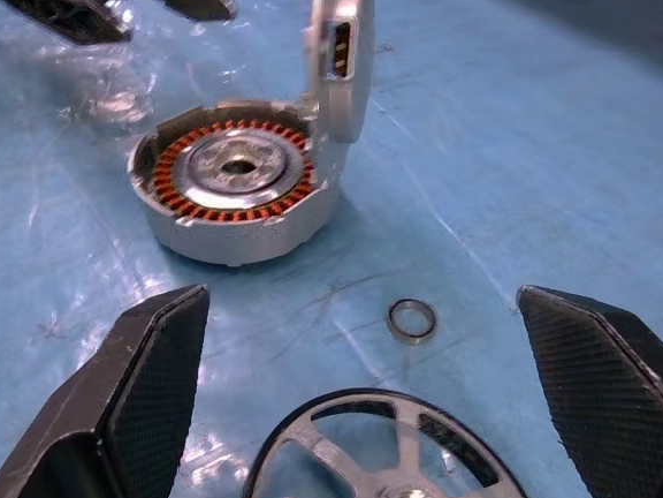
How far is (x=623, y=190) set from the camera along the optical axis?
252mm

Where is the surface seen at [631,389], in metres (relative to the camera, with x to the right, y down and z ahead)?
(0.045, 0.021, 0.069)

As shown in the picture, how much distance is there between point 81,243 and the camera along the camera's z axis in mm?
209

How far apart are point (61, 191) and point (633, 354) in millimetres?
252

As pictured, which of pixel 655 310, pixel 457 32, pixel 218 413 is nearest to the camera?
pixel 218 413

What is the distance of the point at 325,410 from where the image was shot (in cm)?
15.6

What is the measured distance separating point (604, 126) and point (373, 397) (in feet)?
0.797

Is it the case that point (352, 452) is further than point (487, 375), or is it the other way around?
point (487, 375)

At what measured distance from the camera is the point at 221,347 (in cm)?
17.7

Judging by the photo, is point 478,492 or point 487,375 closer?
point 478,492

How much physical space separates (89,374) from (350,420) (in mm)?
110

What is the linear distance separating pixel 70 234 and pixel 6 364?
2.74 inches

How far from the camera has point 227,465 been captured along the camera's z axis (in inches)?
5.75

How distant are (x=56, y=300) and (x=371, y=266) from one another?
0.136m

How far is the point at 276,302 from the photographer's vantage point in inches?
7.61

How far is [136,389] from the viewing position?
6.5 centimetres

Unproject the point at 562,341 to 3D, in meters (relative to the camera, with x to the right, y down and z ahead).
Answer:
(0.044, 0.018, 0.089)

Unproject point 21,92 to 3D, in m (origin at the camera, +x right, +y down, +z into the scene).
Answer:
(-0.207, -0.104, 0.296)

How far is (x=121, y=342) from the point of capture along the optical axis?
0.233 ft

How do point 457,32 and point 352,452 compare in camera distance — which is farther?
point 457,32

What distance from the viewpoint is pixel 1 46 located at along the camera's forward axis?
33.9cm

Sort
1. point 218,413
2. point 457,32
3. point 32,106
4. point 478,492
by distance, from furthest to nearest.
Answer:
1. point 457,32
2. point 32,106
3. point 218,413
4. point 478,492

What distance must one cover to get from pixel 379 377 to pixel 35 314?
0.465 ft
